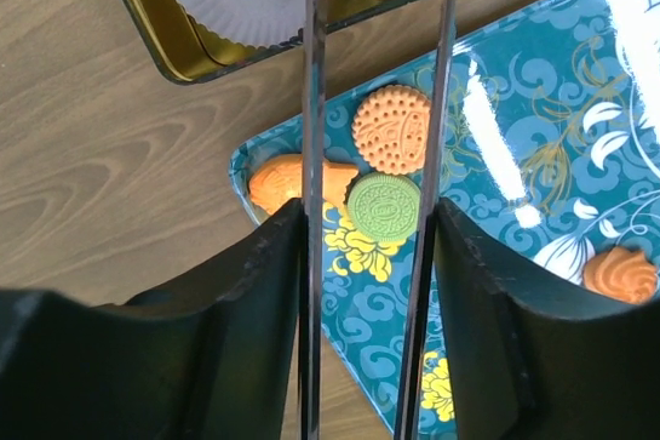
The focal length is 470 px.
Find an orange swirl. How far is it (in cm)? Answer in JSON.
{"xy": [619, 273], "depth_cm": 26.8}
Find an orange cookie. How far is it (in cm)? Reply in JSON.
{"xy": [390, 124], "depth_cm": 25.2}
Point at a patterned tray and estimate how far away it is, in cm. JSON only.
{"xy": [603, 127], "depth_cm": 25.2}
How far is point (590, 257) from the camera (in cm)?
28.0
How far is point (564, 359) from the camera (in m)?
0.050
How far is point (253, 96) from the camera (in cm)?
27.1
